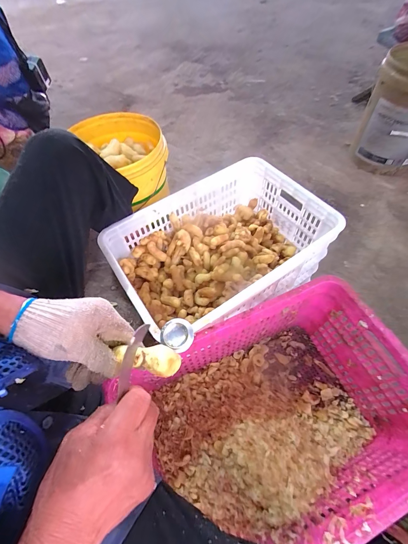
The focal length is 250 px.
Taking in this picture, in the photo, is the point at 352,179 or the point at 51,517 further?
the point at 352,179

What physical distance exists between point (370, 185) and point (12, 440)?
4.232ft

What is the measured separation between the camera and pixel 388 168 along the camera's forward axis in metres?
1.076

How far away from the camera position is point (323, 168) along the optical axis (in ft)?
3.601

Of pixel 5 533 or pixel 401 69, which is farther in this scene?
pixel 401 69

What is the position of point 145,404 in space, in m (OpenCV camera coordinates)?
(-0.063, 0.144, 0.275)

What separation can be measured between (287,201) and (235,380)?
0.513 metres

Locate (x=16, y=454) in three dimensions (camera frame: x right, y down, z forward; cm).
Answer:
(-17.8, 17.3, 24.1)

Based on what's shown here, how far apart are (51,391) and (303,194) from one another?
0.662 m

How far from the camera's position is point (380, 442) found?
0.565m

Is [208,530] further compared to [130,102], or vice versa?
[130,102]

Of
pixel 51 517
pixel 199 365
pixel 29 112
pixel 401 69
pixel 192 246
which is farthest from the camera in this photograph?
pixel 401 69

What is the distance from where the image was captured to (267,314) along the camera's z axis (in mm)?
538

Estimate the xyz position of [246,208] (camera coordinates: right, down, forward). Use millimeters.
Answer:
(138, -207, 825)

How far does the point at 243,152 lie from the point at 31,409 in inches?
47.69

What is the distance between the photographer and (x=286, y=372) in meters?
0.681

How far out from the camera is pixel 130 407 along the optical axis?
0.261 metres

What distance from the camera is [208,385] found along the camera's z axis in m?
0.644

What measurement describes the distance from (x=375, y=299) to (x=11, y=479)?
0.912m

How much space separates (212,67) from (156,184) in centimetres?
170.8

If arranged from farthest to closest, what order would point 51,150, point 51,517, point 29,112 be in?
1. point 29,112
2. point 51,150
3. point 51,517

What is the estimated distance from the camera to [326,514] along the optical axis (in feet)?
1.299

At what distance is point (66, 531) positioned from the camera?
0.711ft
